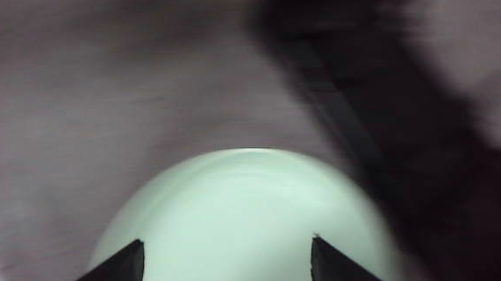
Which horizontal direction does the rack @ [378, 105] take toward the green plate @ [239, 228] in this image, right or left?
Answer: Left
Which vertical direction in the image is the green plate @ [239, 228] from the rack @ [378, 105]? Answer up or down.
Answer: Down
